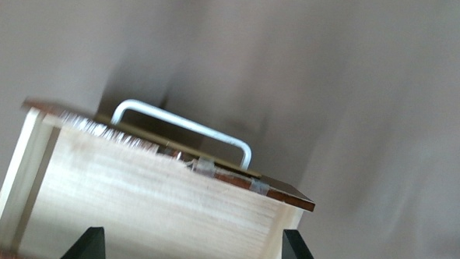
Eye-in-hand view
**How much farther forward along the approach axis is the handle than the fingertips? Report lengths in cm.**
20.9

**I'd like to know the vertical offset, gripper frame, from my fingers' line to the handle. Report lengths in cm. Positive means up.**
+6.5

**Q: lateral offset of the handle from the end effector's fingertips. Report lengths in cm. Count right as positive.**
-8.9

